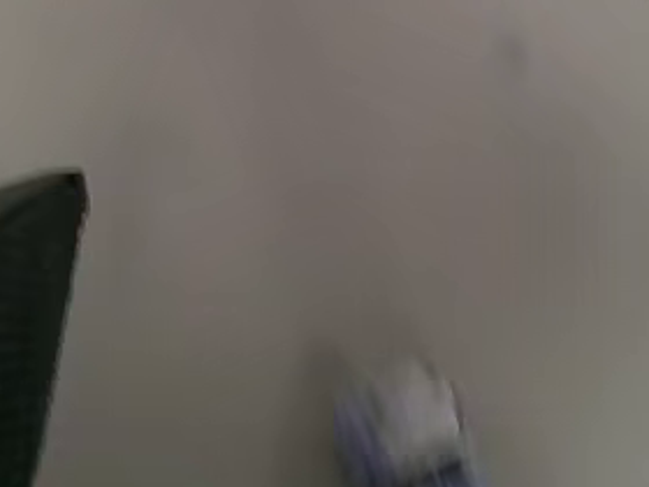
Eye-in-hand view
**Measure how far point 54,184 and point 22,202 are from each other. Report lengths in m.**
around 0.009 metres

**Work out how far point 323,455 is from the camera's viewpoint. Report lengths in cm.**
around 14.0 centimetres

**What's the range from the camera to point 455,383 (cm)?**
around 14.1 centimetres

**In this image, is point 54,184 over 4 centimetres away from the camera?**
yes

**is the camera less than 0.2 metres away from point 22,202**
yes

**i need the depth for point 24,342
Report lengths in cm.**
around 8.3 centimetres

